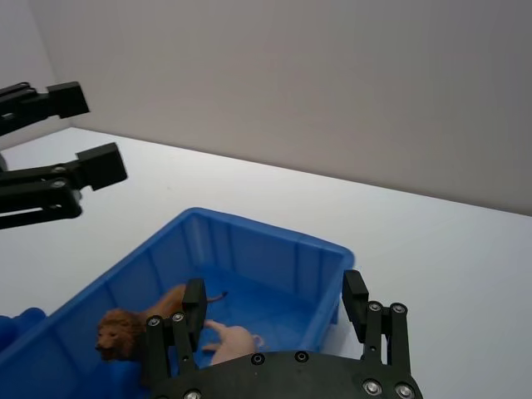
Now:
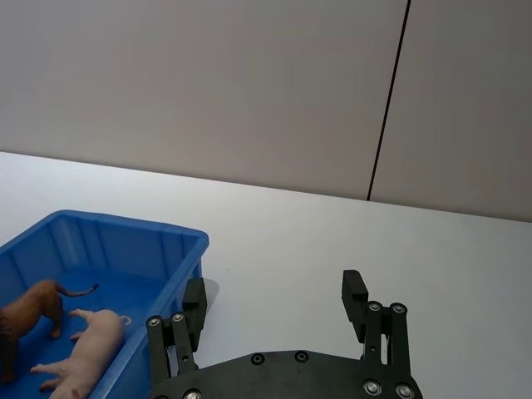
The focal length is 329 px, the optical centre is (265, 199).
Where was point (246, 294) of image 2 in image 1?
hidden
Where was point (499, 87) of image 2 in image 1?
out of view
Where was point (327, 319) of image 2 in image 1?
[504, 381]
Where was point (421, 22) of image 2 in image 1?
out of view
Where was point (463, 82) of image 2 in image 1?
out of view
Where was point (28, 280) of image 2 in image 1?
[162, 278]
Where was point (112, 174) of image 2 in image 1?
[232, 167]
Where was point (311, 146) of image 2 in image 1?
[466, 146]
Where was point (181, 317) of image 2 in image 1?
on the gripper
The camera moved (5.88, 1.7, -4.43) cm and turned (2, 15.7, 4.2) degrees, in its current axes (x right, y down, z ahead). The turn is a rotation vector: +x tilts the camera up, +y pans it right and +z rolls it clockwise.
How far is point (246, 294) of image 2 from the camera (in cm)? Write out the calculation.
Match in image 1: hidden, so can't triangulate
Estimated depth: about 36.2 cm
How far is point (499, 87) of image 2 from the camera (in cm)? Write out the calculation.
Match in image 1: out of view, so can't triangulate
Estimated depth: about 42.1 cm
